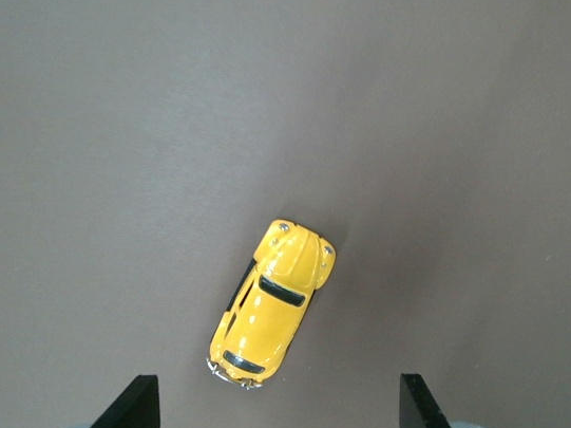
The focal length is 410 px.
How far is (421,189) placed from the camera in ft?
0.871

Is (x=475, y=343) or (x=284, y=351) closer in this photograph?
(x=284, y=351)

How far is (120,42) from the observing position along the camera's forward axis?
0.253 meters

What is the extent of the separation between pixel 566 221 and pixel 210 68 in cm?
25.7

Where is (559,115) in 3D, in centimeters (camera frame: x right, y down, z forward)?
(18.3, -6.5, 26.3)

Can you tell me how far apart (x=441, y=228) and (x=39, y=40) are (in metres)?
0.274

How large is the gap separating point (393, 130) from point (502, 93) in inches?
3.03

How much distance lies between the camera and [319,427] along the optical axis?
0.278 meters

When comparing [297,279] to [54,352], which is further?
[54,352]

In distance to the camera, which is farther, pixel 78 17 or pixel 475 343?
pixel 475 343

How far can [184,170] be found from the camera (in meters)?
0.260

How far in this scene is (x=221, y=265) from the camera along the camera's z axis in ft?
0.874

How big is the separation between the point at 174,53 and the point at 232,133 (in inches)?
2.31

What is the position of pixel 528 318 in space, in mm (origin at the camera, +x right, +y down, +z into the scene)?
(171, 73, 275)

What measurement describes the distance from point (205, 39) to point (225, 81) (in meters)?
0.027

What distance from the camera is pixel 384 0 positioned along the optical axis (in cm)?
25.5

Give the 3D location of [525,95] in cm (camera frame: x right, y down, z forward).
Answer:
(15.7, -7.8, 26.2)

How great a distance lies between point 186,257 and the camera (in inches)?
10.45

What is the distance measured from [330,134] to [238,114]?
0.059 meters

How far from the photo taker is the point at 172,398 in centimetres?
27.3

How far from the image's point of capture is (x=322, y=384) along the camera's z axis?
0.275 m
